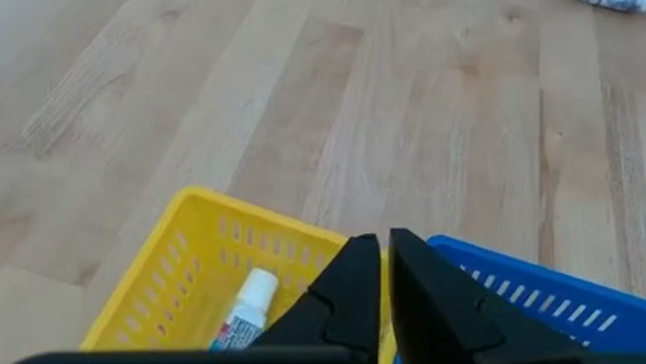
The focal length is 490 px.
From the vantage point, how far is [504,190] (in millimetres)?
311

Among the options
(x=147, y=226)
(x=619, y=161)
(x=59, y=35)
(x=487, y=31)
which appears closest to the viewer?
(x=147, y=226)

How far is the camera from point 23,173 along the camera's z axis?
0.971 ft

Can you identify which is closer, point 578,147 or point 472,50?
point 578,147

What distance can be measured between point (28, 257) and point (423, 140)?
0.245 metres

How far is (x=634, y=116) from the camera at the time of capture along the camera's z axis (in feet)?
1.164

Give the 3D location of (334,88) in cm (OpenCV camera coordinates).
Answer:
(0.8, -6.7, 35.0)

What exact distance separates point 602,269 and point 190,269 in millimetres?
232

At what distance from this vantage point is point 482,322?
0.065 metres

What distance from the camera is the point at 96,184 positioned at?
295 mm

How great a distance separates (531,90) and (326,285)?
336 millimetres

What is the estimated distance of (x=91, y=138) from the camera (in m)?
0.313

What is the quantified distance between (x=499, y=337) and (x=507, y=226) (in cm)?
25.1

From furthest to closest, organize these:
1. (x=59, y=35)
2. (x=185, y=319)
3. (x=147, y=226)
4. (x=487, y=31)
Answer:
(x=487, y=31)
(x=59, y=35)
(x=147, y=226)
(x=185, y=319)

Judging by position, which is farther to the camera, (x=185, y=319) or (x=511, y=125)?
(x=511, y=125)

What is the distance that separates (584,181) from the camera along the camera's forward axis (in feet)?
1.046

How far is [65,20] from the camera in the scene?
0.374m

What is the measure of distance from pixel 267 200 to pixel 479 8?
262 millimetres

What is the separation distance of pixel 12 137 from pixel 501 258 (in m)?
0.296

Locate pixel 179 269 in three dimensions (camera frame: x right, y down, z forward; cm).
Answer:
(-6.9, 4.2, 24.1)

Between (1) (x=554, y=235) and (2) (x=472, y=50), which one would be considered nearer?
(1) (x=554, y=235)

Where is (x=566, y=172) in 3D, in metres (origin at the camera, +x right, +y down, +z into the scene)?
(0.162, -0.007, 0.322)

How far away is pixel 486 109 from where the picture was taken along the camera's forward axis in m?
0.348
